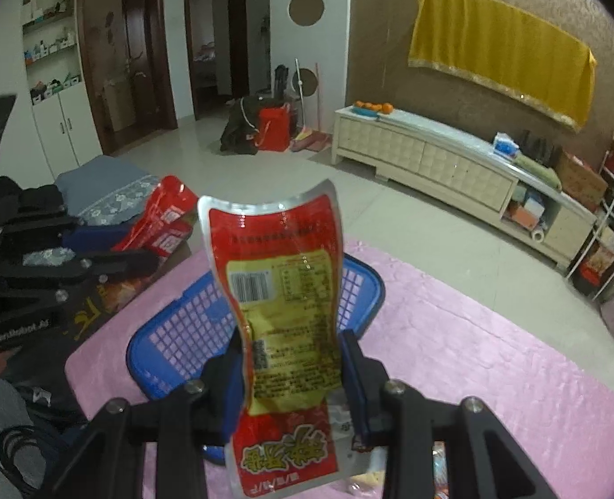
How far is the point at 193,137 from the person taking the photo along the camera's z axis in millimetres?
2133

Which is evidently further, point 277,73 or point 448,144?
point 277,73

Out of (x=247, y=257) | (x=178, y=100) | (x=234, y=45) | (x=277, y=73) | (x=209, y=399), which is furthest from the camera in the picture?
(x=234, y=45)

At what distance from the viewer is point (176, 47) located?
1.85 m

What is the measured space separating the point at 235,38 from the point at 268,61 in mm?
605

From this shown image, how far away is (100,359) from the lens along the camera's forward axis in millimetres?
298

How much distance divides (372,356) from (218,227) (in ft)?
1.01

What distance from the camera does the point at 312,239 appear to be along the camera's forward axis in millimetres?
113

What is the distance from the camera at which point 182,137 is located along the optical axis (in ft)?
7.04

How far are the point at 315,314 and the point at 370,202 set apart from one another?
4.417 feet

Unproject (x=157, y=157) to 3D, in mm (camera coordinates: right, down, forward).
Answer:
(-1169, -746, 1845)

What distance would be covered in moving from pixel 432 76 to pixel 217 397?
1810 mm

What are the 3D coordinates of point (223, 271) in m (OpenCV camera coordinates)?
(-0.033, 0.008, 0.105)

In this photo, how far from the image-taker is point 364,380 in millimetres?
78

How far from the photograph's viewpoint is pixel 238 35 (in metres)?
2.40

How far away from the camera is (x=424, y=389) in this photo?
0.30m

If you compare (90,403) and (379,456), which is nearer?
(379,456)

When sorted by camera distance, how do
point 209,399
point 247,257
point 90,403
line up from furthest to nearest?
point 90,403, point 247,257, point 209,399

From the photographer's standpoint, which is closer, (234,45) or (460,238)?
(460,238)

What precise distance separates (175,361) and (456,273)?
1.11 m

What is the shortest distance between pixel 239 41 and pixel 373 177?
2.52 m

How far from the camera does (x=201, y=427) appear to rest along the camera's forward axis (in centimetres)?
5.7

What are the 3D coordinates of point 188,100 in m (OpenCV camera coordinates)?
(-1.206, -1.571, 2.332)
